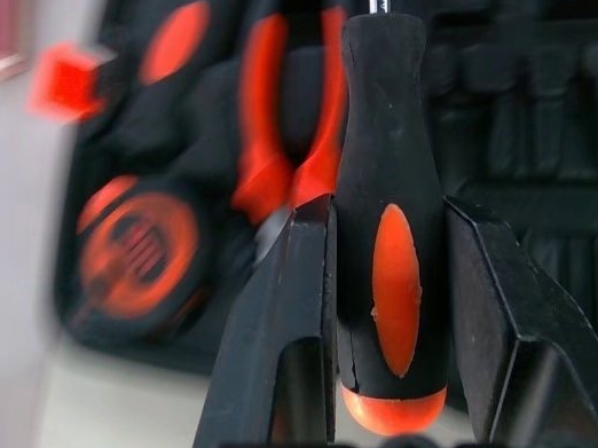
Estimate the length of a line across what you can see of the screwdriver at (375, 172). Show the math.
Real size ≈ 2.0 cm
Edge pixels: (340, 173), (435, 171)
Size in the image = √((435 − 340)² + (173 − 171)²) = 95 px
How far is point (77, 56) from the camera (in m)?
0.20
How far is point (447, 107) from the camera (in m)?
0.17
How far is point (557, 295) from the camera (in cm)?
6.6
